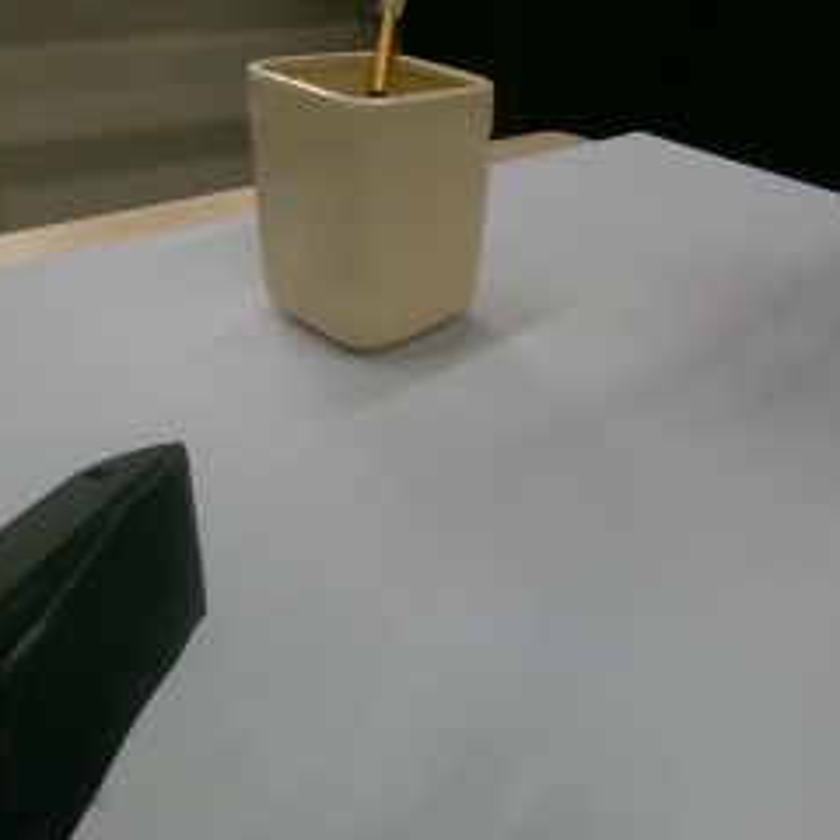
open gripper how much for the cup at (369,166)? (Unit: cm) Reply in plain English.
To fit around the cup at (369,166), the fingers should spread 10 centimeters.

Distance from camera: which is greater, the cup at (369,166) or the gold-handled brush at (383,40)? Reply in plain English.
Given the cup at (369,166) and the gold-handled brush at (383,40), the farther one from the lens is the gold-handled brush.

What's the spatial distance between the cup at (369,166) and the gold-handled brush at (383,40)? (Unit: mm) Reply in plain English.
Straight-line distance, the cup at (369,166) to the gold-handled brush at (383,40): 95 millimeters.

